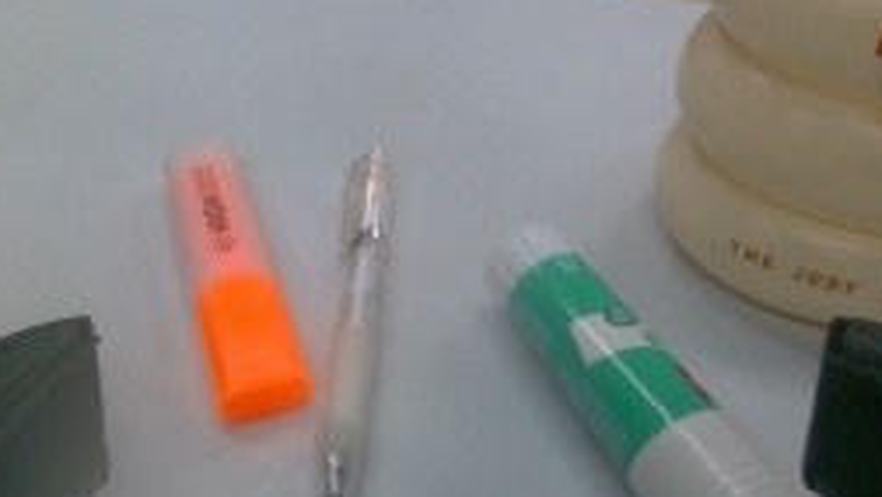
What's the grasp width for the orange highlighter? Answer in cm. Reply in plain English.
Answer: Something like 2.2 centimetres.
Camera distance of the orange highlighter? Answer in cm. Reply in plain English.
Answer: Maybe 19.2 centimetres.
